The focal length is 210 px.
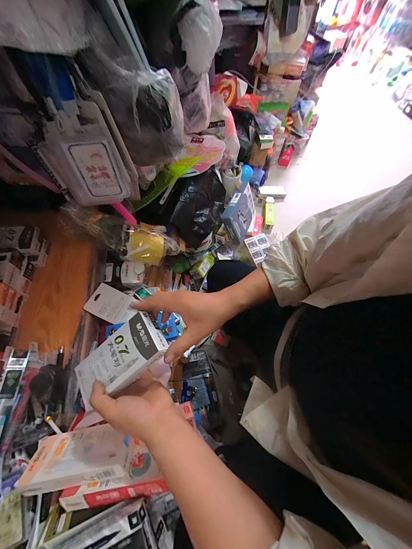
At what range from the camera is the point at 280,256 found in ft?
1.160

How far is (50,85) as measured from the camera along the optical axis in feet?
0.924

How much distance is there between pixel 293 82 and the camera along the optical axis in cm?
124.8

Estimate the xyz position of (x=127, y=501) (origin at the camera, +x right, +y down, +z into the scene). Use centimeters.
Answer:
(-11.0, 31.8, 28.9)

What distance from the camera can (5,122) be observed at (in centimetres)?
34.8

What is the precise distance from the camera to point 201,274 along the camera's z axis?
0.852 m

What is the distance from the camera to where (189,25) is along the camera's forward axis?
0.316 meters

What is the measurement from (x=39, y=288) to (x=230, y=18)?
142.6 centimetres

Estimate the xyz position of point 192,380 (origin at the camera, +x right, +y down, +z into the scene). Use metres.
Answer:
(-0.045, 0.341, 0.666)

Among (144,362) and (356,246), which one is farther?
(144,362)

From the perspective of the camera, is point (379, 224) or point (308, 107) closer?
point (379, 224)

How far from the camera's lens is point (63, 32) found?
0.256 meters

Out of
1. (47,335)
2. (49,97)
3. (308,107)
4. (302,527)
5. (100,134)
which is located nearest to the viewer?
(302,527)

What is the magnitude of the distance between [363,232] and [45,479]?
1.673 ft

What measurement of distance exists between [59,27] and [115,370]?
447mm

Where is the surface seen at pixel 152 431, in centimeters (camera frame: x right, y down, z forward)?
(-6.7, 19.8, 26.1)

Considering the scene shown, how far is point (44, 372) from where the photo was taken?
37.4 centimetres

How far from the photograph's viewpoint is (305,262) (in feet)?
1.113

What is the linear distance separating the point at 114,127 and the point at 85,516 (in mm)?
564

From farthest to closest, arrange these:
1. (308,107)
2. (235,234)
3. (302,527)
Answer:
(308,107) > (235,234) > (302,527)

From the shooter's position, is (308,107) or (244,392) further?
(308,107)

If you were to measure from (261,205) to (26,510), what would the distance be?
4.111ft

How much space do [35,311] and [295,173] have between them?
5.164 feet
